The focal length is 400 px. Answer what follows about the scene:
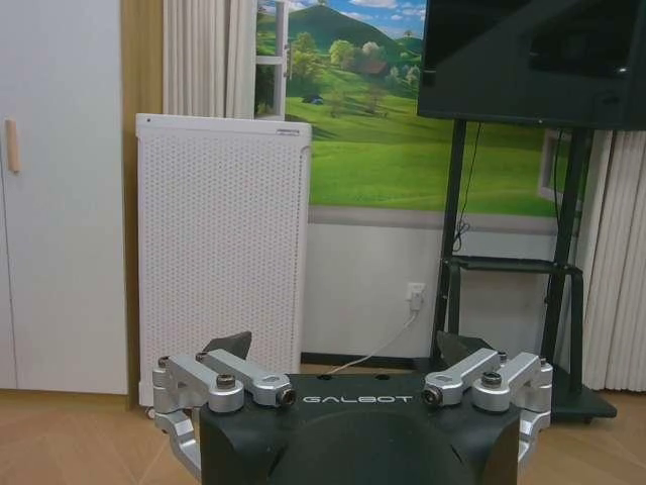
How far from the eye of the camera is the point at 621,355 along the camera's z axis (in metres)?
1.770

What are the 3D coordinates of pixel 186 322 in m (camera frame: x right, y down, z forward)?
(-0.475, 0.253, 1.359)

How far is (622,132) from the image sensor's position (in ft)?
5.368

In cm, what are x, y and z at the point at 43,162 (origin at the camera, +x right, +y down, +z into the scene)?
(-92.4, -28.5, 129.6)

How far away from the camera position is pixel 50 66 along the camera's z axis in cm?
124.9

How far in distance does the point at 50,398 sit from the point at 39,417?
112 mm

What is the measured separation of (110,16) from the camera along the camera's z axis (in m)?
1.227

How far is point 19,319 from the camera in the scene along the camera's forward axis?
4.544 ft

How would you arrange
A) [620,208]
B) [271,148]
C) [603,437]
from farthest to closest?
[620,208], [603,437], [271,148]

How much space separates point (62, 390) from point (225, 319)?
682 mm

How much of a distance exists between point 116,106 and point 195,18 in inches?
21.62

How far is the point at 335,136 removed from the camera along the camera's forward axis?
1.769 meters

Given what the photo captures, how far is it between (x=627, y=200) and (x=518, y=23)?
34.44 inches

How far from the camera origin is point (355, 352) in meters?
1.932

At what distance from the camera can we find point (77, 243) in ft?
4.397

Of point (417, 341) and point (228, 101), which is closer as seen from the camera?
point (228, 101)

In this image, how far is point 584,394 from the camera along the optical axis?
1608 mm

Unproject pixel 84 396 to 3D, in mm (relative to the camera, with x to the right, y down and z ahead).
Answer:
(-909, 558, 1491)

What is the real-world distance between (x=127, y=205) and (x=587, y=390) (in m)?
1.927

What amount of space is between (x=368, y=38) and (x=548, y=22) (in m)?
0.687

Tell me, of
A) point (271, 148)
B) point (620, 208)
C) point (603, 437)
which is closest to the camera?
point (271, 148)

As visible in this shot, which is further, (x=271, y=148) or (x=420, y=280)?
(x=420, y=280)

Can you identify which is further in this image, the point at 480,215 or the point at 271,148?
the point at 480,215
